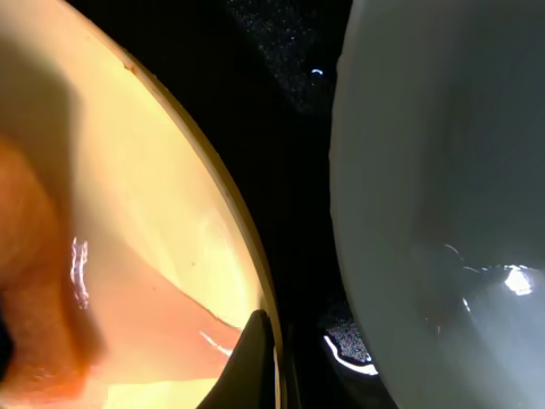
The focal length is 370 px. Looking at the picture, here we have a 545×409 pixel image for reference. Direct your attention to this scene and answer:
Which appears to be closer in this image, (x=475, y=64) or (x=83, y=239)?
(x=475, y=64)

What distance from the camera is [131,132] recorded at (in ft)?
0.34

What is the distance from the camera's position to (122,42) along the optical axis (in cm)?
8.8

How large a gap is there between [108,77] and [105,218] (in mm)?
44

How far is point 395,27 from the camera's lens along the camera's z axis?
70mm

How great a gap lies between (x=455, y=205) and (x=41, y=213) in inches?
4.88

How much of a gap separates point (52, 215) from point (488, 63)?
12.9 centimetres

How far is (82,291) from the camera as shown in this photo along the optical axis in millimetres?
127

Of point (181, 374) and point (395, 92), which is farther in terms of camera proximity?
point (181, 374)

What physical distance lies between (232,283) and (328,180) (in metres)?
0.04

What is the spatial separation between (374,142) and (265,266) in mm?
43

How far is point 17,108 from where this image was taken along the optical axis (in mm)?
112

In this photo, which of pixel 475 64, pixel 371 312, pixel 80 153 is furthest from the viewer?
pixel 80 153

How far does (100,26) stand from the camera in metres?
0.09

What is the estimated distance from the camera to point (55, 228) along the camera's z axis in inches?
4.83

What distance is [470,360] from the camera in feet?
0.29

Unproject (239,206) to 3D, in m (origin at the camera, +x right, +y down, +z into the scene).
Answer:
(-0.009, 0.000, 0.097)

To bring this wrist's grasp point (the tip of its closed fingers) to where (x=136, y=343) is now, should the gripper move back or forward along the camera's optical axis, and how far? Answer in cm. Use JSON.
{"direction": "forward", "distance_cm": 3.2}

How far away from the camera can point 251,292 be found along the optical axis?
105mm

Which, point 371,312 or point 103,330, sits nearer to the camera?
point 371,312

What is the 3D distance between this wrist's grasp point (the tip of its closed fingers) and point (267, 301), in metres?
0.009

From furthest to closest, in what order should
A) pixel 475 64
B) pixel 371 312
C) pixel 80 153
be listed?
pixel 80 153 → pixel 371 312 → pixel 475 64

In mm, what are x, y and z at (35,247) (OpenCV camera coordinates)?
(-80, 14, 123)

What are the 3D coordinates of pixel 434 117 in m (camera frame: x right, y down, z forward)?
(0.033, -0.018, 0.076)

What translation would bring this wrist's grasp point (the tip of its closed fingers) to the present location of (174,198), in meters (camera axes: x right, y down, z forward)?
(-0.027, -0.036, 0.011)

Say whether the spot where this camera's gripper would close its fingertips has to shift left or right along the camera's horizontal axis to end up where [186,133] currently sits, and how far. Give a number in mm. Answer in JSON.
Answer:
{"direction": "left", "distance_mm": 21}

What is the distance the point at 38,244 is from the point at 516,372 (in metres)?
0.14
